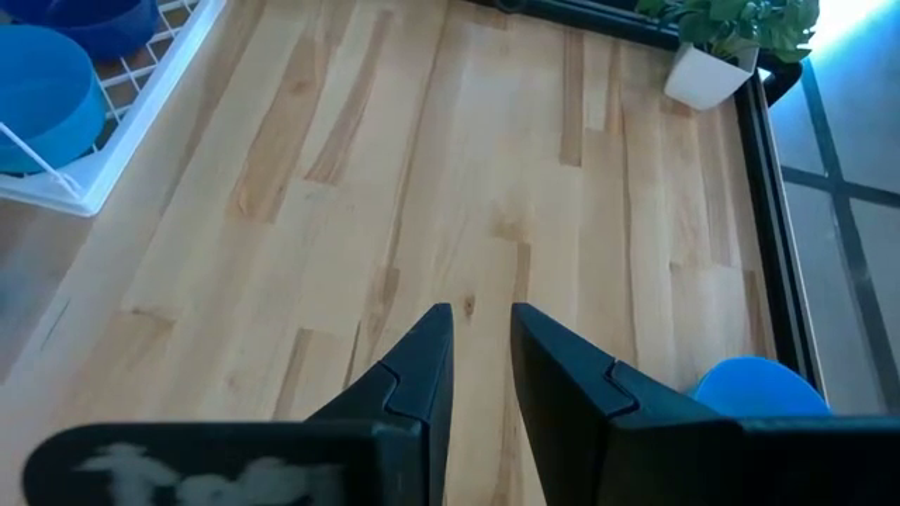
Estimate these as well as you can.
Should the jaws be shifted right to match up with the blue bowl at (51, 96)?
nope
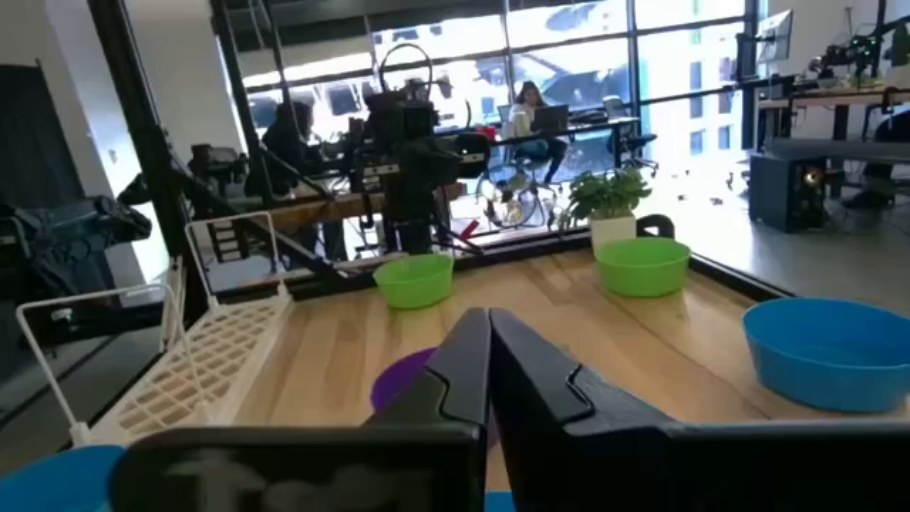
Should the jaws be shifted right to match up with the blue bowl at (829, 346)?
yep
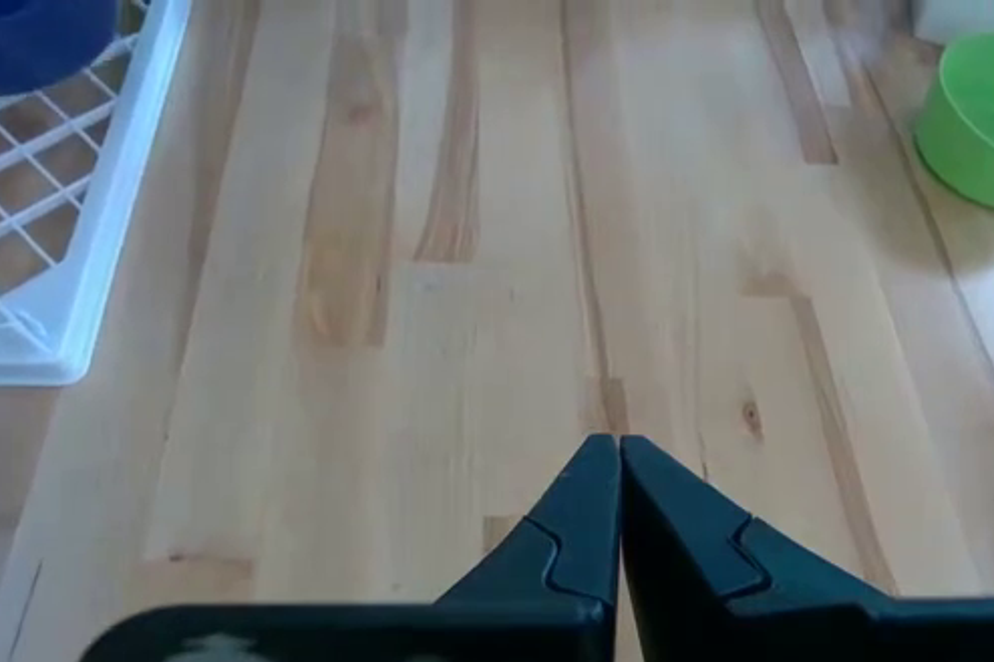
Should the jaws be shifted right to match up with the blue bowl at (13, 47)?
nope
